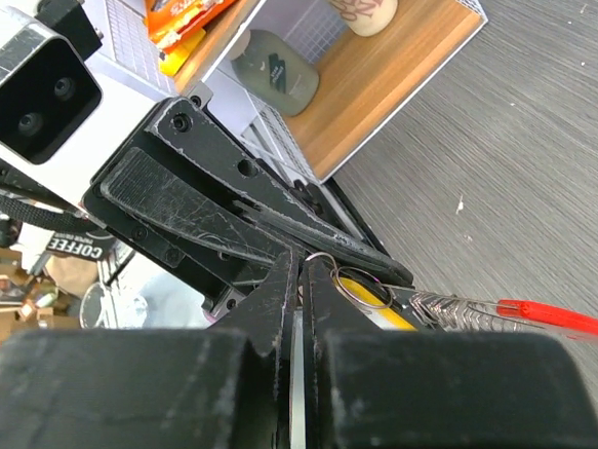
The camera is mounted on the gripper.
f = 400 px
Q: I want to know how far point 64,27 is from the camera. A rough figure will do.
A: 15 cm.
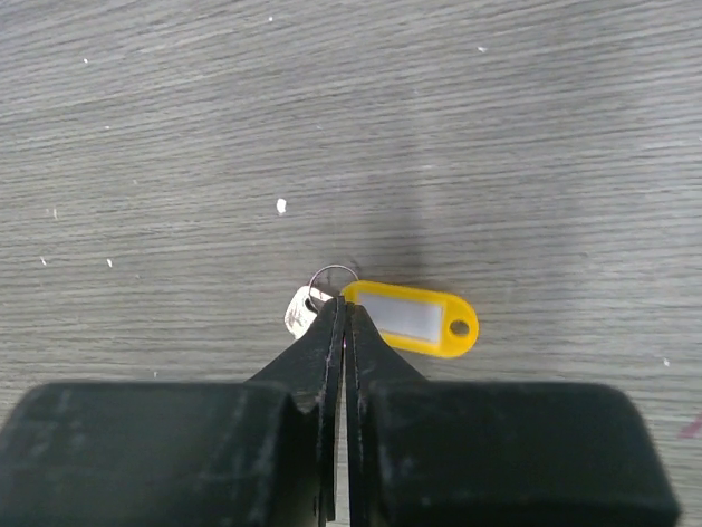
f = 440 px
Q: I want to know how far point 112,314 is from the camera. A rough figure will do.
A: 18 cm.
